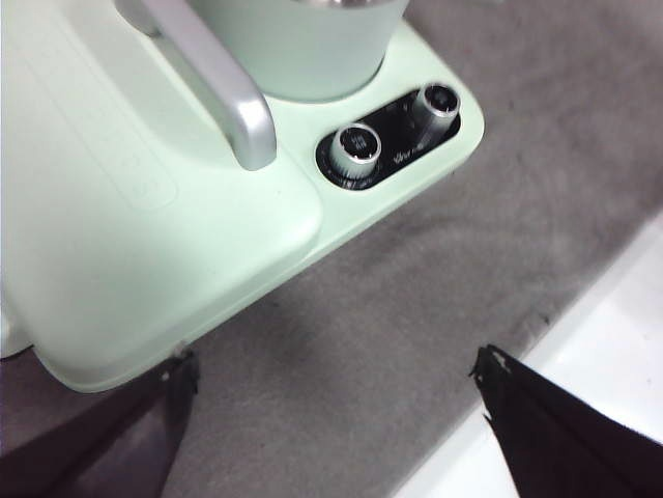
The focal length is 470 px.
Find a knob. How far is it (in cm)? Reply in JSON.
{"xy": [355, 144], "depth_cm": 31.5}
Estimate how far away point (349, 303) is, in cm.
35.0
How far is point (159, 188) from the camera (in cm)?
25.3
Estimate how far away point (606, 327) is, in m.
0.398
